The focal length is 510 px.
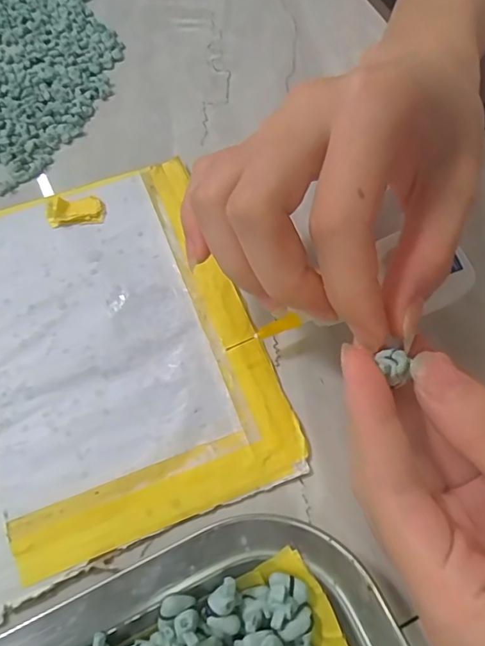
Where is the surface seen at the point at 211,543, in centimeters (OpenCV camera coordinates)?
(-1.0, 7.0, 16.3)

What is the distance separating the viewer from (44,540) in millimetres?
173

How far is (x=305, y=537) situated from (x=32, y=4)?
315 millimetres

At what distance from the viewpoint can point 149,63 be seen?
0.277 metres

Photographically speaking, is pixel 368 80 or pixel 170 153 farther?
pixel 170 153

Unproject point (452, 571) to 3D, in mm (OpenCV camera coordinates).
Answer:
(53, 62, 129)

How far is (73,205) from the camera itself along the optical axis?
225 mm

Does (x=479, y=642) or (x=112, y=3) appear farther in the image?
(x=112, y=3)

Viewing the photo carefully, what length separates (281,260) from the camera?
0.479 ft

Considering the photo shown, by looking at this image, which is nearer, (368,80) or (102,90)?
(368,80)

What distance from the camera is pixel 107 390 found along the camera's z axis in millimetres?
195

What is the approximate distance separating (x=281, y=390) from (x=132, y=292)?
73 millimetres

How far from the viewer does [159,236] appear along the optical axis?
223 mm

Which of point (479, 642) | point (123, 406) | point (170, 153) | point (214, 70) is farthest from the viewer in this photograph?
point (214, 70)

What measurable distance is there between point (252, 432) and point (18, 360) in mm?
94

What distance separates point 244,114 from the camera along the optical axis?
0.263 m

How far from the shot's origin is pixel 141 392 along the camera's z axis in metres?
0.195

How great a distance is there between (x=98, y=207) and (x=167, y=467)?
118 millimetres

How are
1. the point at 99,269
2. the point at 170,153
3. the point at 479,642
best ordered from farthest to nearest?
the point at 170,153 → the point at 99,269 → the point at 479,642

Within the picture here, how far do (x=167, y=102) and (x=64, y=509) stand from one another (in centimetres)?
20.2

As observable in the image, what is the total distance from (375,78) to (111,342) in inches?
5.18

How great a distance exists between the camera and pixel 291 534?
162 millimetres

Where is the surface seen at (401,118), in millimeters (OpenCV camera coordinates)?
(43, -55, 138)
